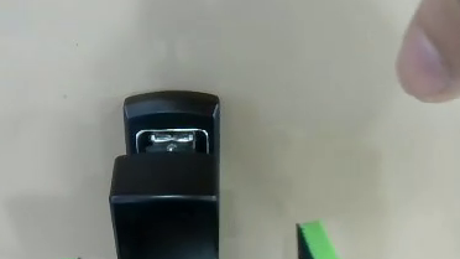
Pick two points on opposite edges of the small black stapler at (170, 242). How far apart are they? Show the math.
Real size ~ 2.9 cm
Opposite edges: (115, 242), (218, 242)
Apparent size = 218 - 115 = 103 px
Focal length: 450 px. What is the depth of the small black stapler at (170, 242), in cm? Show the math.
Distance = focal length * real size / apparent size = 450 * 2.9 / 103 = 12.7 cm
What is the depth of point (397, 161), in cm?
16.4
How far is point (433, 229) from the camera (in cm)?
17.6
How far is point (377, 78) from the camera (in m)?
0.152
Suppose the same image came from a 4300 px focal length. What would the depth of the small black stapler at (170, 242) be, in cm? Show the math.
Distance = focal length * real size / apparent size = 4300 * 2.9 / 103 = 121.1 cm
